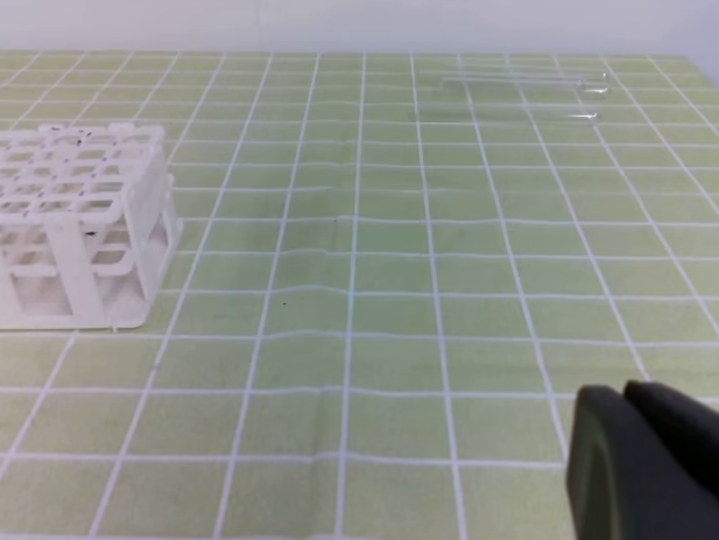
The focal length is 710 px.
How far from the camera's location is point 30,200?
0.344 m

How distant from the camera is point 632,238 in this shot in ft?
1.440

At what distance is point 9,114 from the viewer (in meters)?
0.597

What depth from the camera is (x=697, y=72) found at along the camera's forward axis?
682mm

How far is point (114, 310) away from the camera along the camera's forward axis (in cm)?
36.9

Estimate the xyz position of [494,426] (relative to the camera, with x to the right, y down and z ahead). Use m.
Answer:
(0.059, 0.069, 0.311)

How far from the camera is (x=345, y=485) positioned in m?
0.284

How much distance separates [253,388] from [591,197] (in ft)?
0.905

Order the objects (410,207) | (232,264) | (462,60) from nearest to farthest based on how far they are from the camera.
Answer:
(232,264) < (410,207) < (462,60)

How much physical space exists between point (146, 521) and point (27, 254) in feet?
0.502

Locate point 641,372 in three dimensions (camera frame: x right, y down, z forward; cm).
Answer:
(13.4, 4.9, 34.0)

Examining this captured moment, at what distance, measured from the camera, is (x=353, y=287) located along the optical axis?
397mm

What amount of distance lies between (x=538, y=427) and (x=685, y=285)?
148 mm

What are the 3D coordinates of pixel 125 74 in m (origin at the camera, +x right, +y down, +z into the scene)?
(-0.222, -0.185, 0.680)

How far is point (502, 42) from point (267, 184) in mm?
361

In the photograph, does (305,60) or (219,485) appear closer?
(219,485)

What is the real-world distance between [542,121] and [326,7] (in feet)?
0.876

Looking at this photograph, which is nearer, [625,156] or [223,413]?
[223,413]

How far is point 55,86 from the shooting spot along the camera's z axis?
25.58 inches

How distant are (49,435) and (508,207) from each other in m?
0.308

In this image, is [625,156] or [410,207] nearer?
[410,207]

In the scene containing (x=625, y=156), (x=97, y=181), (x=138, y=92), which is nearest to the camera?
(x=97, y=181)

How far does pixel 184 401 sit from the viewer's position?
322 mm
